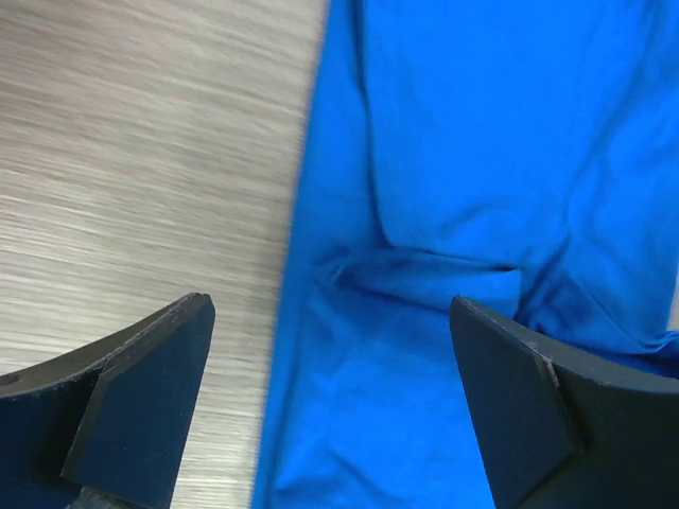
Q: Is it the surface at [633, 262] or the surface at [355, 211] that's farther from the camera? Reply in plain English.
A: The surface at [633, 262] is further away.
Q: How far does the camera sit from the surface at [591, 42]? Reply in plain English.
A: 9.8 in from the camera.
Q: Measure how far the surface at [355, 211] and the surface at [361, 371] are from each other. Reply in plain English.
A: roughly 3.3 in
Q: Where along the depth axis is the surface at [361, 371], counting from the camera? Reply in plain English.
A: The surface at [361, 371] sits about 8.7 in away.
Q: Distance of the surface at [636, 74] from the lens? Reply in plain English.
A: Close to 10.2 in.
